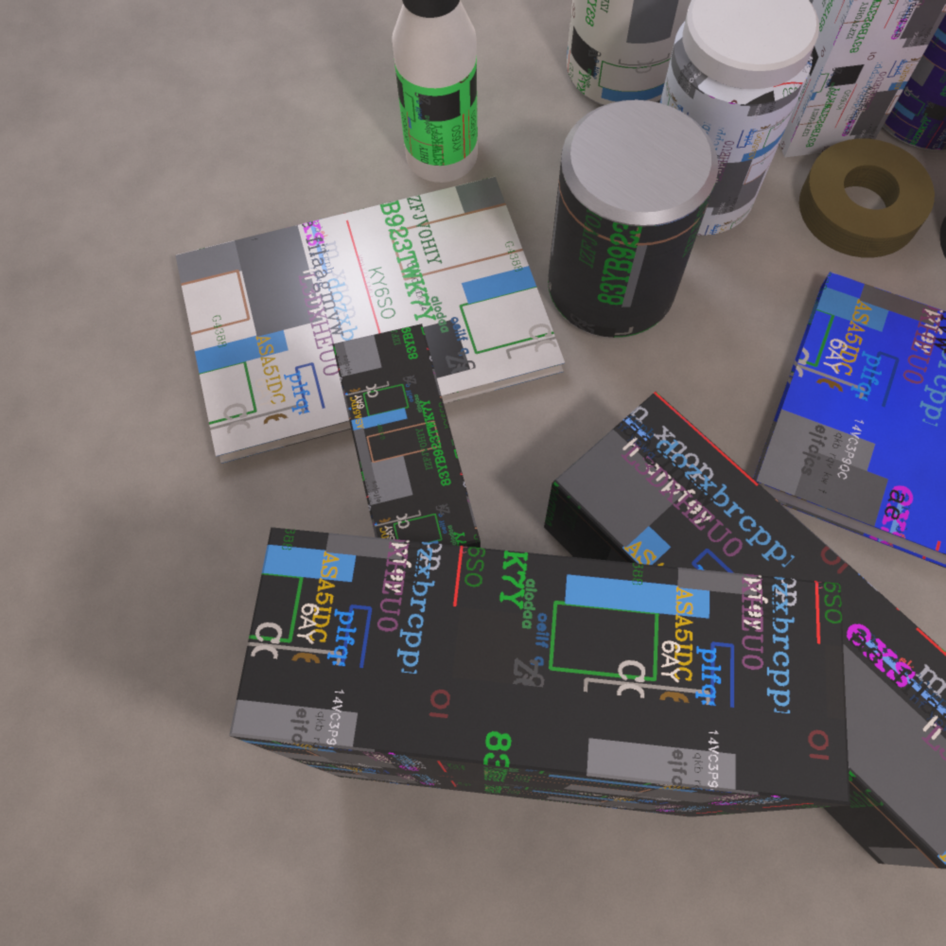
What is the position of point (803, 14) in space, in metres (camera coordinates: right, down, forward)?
(0.158, -0.218, 0.430)

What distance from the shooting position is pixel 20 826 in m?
0.42

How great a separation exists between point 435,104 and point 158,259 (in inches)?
7.39

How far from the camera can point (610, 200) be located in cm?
41.4

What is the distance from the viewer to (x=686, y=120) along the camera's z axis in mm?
431

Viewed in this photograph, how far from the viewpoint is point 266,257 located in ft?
1.72

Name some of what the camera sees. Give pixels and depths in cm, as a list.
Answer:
- can (627, 215): 41.3 cm
- book (356, 289): 51.4 cm

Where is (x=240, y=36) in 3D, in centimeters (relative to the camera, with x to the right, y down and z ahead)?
(-15.5, -29.1, 60.2)

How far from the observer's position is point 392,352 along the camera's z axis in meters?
0.34

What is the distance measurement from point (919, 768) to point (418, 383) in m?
0.25

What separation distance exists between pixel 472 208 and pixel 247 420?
0.18 m

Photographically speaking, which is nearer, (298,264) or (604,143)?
(604,143)

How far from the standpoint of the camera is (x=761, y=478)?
46.3 cm

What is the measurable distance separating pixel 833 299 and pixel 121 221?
0.42m

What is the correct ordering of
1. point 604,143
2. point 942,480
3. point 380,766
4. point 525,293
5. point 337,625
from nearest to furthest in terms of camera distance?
point 337,625, point 380,766, point 604,143, point 942,480, point 525,293

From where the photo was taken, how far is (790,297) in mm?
521

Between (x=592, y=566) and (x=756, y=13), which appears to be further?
(x=756, y=13)

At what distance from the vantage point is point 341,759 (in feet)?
0.94
